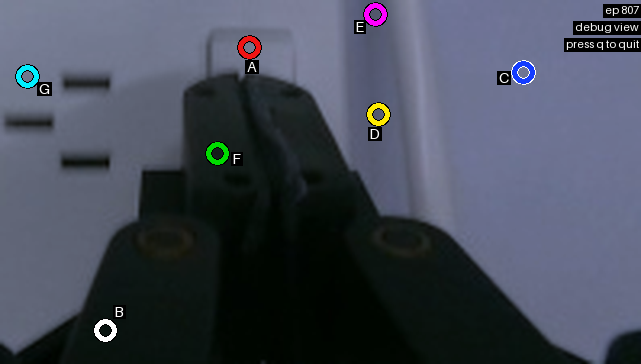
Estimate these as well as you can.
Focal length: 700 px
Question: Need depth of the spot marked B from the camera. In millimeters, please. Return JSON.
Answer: {"estimate_mm": 60}

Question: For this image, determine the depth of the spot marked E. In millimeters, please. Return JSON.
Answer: {"estimate_mm": 143}

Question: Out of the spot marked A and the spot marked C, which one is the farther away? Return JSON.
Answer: {"estimate": "spot marked C"}

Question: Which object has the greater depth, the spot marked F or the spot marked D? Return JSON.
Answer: {"estimate": "spot marked D"}

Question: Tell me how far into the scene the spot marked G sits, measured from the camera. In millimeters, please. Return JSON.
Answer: {"estimate_mm": 104}

